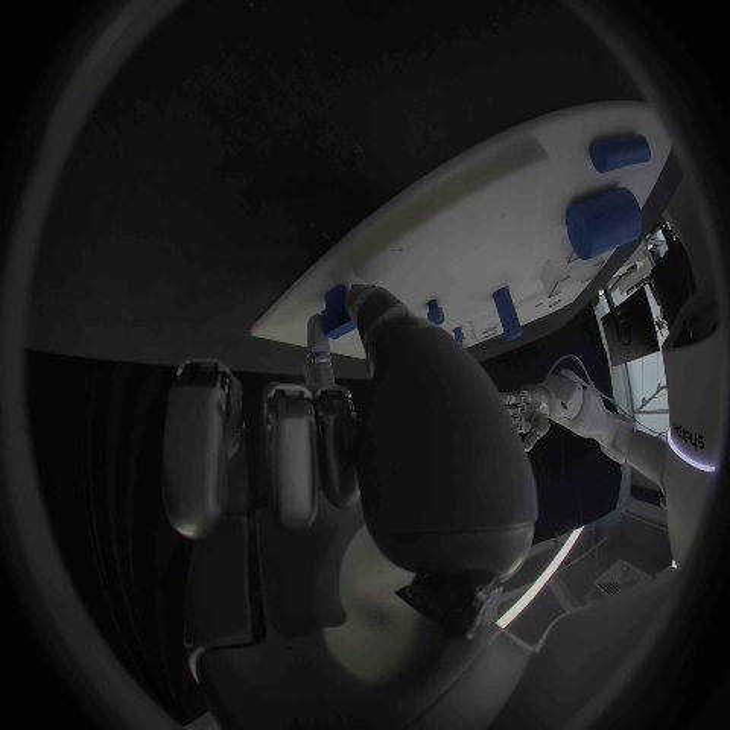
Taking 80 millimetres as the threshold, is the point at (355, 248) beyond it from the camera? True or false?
true
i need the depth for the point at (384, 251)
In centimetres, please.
Close to 9.7 centimetres.
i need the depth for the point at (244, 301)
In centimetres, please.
I'd say 13.7 centimetres.
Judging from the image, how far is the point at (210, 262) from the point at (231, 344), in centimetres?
Just about 10.5 centimetres.
